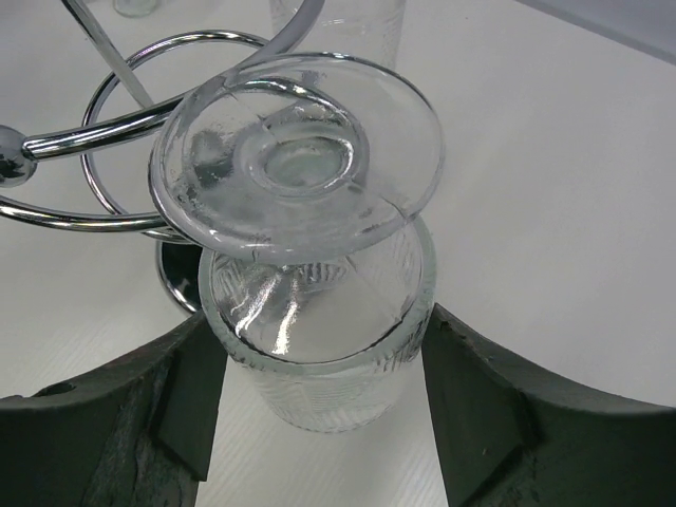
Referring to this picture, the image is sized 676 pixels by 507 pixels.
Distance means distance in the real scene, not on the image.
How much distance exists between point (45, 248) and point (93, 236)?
43 mm

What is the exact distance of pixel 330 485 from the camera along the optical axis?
11.22 inches

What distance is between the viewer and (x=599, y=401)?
66mm

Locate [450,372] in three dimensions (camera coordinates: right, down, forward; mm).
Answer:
(31, 32, 114)

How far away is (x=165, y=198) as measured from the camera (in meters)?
0.09

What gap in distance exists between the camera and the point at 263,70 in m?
0.11

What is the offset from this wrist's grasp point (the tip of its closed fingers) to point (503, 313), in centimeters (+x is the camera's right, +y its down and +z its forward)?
(13.2, 2.4, 17.2)

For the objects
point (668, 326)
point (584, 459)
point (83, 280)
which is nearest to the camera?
point (584, 459)

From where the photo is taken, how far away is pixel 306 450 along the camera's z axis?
294 mm

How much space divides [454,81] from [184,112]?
366 millimetres

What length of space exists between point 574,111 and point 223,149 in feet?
1.29

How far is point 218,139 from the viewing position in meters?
0.10

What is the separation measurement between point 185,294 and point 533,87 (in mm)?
373

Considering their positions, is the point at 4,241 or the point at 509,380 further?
the point at 4,241

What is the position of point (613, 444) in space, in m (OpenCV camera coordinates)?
(0.033, 0.023, 0.050)

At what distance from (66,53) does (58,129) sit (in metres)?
0.10

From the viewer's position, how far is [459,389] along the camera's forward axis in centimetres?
10.6

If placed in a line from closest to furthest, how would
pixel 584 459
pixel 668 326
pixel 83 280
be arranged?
pixel 584 459, pixel 668 326, pixel 83 280

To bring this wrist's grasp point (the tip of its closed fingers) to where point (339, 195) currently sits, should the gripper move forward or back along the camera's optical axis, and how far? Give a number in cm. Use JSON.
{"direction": "back", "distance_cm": 5.2}

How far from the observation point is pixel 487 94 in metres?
0.40

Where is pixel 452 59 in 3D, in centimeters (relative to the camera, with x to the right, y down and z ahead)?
(11.6, -19.9, 41.4)

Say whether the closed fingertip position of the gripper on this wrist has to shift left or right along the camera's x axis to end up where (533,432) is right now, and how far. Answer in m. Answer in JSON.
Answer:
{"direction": "right", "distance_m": 0.036}

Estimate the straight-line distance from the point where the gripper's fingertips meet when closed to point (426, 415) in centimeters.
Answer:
18.9

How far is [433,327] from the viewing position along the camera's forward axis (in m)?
0.13

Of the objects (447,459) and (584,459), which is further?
(447,459)

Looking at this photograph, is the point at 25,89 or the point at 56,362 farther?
the point at 25,89

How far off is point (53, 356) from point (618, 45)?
0.59 metres
